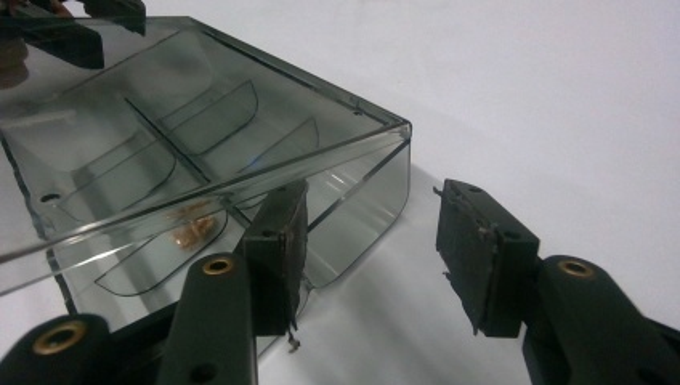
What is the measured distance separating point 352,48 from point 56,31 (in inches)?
7.09

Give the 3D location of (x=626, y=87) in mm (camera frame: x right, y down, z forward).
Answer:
(159, -58, 191)

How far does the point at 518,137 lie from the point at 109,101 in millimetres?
238

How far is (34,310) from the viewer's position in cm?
16.4

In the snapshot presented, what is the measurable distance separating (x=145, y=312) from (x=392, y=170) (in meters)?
0.12

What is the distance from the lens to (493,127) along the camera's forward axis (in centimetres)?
18.9

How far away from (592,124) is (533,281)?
5.95 inches

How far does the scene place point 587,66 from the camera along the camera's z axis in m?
0.21

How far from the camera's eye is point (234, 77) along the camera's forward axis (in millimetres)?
220

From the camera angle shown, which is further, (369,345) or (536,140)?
(536,140)

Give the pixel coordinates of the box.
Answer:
(199, 145)

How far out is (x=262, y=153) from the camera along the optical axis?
0.20 meters

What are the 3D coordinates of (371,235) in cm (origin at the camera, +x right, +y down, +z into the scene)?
(1.4, 1.8, 14.9)

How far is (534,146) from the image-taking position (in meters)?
0.18

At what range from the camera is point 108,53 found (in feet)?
0.67

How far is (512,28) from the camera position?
24.6cm

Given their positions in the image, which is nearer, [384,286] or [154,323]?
[154,323]

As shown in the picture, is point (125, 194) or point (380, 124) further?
point (125, 194)
